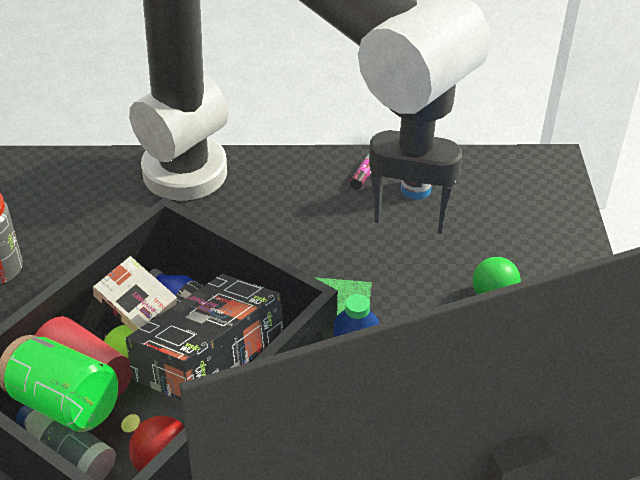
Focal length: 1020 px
The estimated depth of the jar at [58, 382] from the camera is 1.15 m.
The distance between the lens and the box at [205, 334] is 1.20 m.
The actual distance between the bottle at [69, 443] and the jar at [58, 382] is close to 0.11 m.
The point at [403, 189] and the bottle at [69, 443] differ in depth, and the closer of them is the bottle at [69, 443].
Judging by eye, the point at [34, 328] is 1.30 m from the camera.
The actual distance between the box at [205, 334] and the point at [403, 189] is close to 0.54 m.
The camera sees the point at [547, 369] at a depth of 0.89 m.
